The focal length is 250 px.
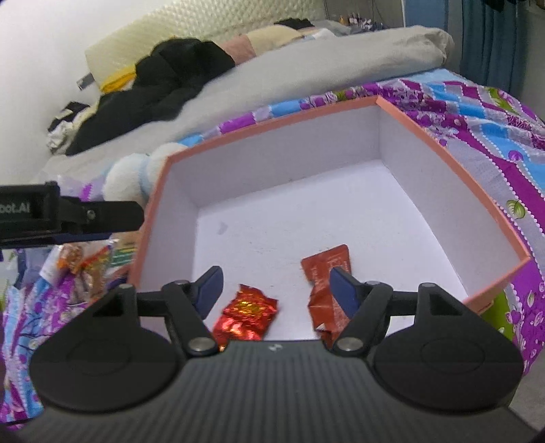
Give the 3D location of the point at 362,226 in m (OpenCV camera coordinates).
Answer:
(0.117, 0.021, 0.328)

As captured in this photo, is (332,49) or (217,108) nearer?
(217,108)

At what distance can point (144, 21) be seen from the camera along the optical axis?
1231mm

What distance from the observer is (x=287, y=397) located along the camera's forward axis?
4.0 centimetres

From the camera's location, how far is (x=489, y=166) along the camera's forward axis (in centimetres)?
30.9

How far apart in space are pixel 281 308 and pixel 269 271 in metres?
0.06

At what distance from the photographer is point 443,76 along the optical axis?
2.013 feet

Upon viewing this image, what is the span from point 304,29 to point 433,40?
25.09 inches

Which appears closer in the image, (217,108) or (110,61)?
(217,108)

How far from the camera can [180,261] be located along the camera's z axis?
1.049 feet

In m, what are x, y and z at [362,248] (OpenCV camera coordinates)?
(0.110, 0.047, 0.306)

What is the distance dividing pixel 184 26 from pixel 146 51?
32.5 centimetres

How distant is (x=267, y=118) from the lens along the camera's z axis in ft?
1.67

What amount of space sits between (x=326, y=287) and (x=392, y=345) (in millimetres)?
216

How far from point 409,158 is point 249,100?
1.322 ft

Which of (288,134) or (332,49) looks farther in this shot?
(332,49)

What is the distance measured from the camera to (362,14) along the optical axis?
4.913 ft

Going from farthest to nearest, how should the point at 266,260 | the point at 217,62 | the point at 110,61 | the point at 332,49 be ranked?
1. the point at 110,61
2. the point at 217,62
3. the point at 332,49
4. the point at 266,260

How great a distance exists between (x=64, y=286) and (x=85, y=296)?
0.295ft

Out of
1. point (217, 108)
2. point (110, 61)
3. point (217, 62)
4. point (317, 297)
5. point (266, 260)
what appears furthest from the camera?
point (110, 61)

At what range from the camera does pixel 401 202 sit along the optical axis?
336 millimetres

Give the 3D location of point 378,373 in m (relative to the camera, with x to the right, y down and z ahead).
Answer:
(0.023, 0.036, 0.044)

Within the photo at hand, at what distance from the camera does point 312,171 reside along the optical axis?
0.41 meters
